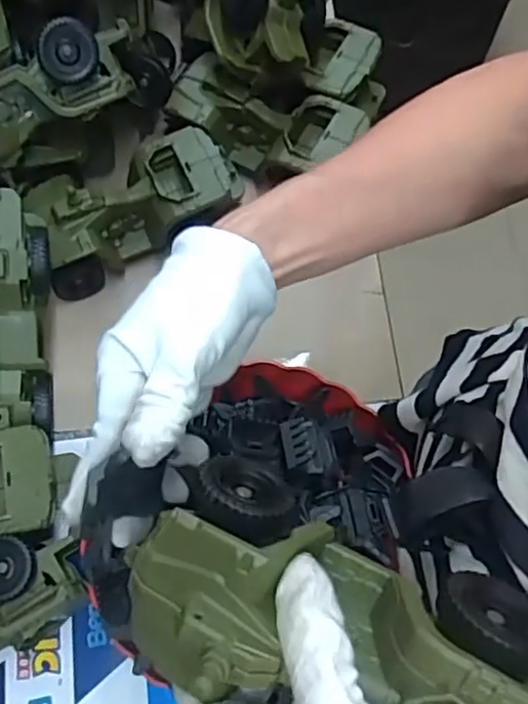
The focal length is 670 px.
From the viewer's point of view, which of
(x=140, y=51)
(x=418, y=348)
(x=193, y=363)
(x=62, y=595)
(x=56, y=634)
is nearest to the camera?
(x=193, y=363)

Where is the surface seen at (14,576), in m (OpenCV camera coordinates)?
(-0.170, 0.153, 0.435)

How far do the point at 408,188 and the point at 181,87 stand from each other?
312mm

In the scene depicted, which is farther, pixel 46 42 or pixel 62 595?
pixel 46 42

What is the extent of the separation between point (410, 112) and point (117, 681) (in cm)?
43.1

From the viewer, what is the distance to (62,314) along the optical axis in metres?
0.58

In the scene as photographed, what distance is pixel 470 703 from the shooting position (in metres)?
0.23

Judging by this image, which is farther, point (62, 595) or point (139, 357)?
point (62, 595)

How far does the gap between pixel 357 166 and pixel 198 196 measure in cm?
23.1

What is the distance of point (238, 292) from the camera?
12.53 inches

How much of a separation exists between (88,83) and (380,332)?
0.30m

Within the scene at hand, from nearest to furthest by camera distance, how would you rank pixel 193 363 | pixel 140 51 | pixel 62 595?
pixel 193 363
pixel 62 595
pixel 140 51

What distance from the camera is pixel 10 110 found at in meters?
0.52

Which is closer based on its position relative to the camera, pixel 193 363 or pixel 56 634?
pixel 193 363

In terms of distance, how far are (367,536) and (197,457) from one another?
176 millimetres

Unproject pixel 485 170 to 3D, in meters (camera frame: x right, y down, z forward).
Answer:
(0.115, -0.094, 0.363)

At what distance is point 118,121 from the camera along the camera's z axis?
0.65m

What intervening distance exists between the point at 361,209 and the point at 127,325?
0.13m

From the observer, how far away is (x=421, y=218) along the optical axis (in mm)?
369

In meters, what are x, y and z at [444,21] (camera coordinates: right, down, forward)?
(0.321, -0.591, 1.261)

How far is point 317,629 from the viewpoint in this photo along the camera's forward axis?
0.777ft

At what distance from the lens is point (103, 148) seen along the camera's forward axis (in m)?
0.61

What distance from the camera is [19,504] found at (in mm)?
457
